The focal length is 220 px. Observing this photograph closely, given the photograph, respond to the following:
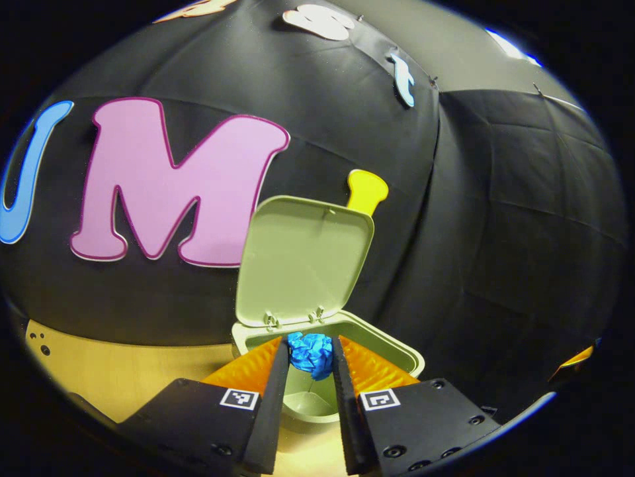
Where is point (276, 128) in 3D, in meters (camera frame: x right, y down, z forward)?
(-0.071, -0.225, 0.330)

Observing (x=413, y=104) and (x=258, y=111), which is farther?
(x=413, y=104)

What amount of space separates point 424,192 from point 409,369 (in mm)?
734

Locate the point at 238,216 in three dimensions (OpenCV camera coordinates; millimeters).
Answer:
(-134, -44, 340)

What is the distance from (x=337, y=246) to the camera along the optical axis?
29.0cm

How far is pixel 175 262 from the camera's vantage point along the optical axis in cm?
29.5

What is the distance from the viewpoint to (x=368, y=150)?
47.0 cm

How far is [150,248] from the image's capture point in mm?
255

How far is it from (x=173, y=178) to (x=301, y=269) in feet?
0.803

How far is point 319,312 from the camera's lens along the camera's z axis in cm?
31.5

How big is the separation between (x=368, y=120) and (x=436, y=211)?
47.6 cm

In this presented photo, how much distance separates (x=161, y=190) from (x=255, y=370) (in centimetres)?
30.1

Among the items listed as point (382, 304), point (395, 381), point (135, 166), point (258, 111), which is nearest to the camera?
point (395, 381)

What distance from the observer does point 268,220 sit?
22.0 cm

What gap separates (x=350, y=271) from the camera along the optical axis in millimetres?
324

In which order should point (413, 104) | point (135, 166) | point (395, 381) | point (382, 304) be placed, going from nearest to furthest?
1. point (395, 381)
2. point (135, 166)
3. point (413, 104)
4. point (382, 304)

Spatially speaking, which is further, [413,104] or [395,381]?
[413,104]

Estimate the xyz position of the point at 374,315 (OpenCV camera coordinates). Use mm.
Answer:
(237, 354, 789)

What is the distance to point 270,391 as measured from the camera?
0.066 meters

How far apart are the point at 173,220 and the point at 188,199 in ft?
0.143

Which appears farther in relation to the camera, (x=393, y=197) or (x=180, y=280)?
(x=393, y=197)

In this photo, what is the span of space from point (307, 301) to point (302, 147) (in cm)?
31.5

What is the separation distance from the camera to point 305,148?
1.245 ft
